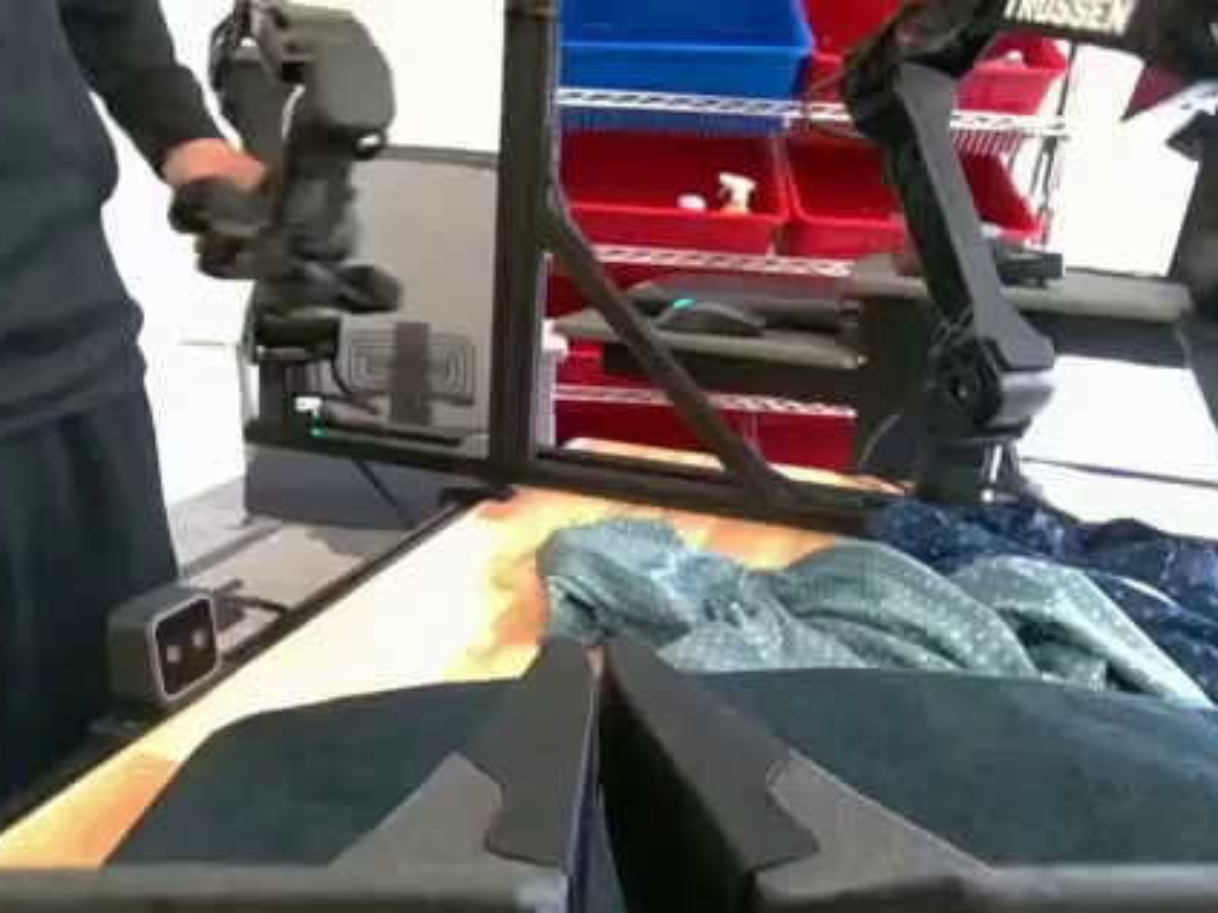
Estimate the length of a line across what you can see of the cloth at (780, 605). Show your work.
Physical size ≈ 29.0 cm
Endpoints: (545, 581), (1152, 645)
Size in the image = √((1152 - 545)² + (645 - 581)²) = 610 px
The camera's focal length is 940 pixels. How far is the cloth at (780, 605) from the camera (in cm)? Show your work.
Distance = focal length × physical size / size in the image = 940 × 29.0 / 610 = 44.7 cm
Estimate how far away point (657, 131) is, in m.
2.423
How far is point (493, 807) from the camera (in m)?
0.066
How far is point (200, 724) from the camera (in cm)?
41.9
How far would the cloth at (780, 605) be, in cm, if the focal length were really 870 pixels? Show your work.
Distance = focal length × physical size / size in the image = 870 × 29.0 / 610 = 41.4 cm
